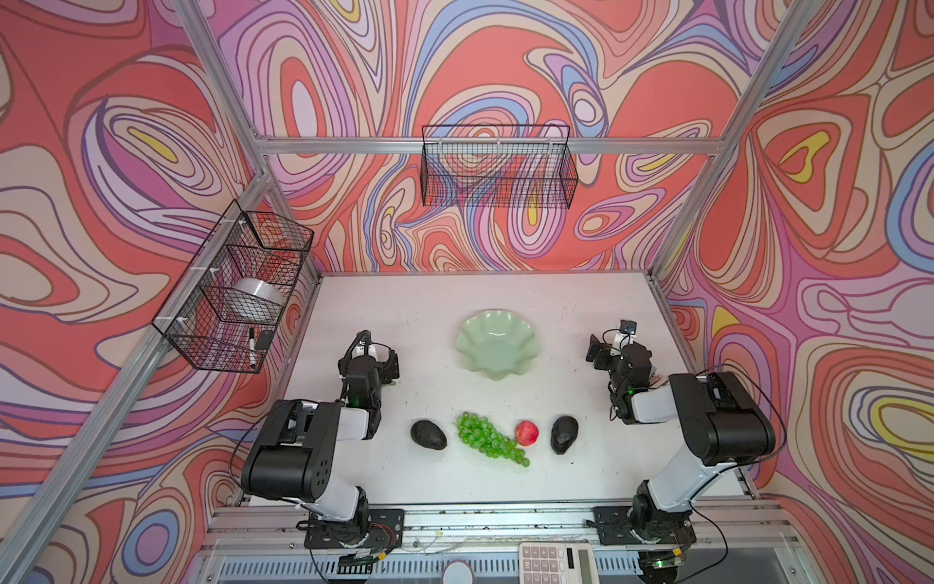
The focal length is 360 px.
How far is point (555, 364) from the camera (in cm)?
100.7
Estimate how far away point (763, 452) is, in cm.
48.8
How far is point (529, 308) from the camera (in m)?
1.140
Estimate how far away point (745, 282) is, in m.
0.872
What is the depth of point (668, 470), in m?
0.614
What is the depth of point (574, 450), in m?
0.857
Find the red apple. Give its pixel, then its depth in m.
(526, 432), 0.834 m
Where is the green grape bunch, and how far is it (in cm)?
(475, 430), 82.8 cm
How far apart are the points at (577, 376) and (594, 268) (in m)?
0.457
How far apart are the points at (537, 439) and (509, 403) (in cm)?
11.9
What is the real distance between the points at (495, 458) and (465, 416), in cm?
11.8
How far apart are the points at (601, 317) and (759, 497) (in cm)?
57.0
